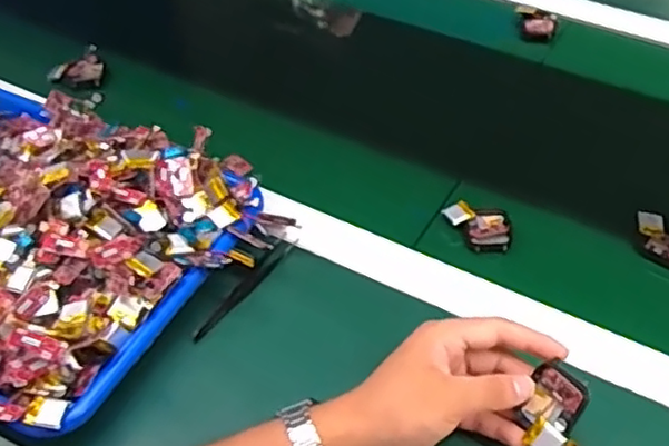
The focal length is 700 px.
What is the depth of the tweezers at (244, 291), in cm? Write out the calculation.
Opposite edges: (286, 241), (197, 342)
Real size parallel to the image plane ≈ 10.5 cm
Size in the image = √((286 − 197)² + (342 − 241)²) = 135 px
Depth = focal length × real size ÷ size in the image = 700 × 10.5 ÷ 135 = 54.4 cm
